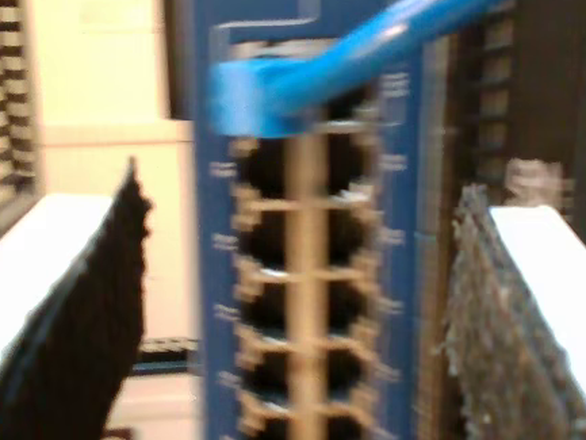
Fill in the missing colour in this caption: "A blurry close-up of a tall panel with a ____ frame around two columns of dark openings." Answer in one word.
Blue
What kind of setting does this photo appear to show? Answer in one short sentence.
It shows a close view of an upright equipment panel with rows of ports.
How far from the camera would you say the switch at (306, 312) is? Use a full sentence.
The switch at (306, 312) has a depth from the camera of 158 millimeters.
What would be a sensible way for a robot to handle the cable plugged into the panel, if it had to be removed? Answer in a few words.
Grip the connector, pull gently
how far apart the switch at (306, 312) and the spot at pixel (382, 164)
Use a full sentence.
A straight line from the switch at (306, 312) to the spot at pixel (382, 164) would be 32 millimeters long.
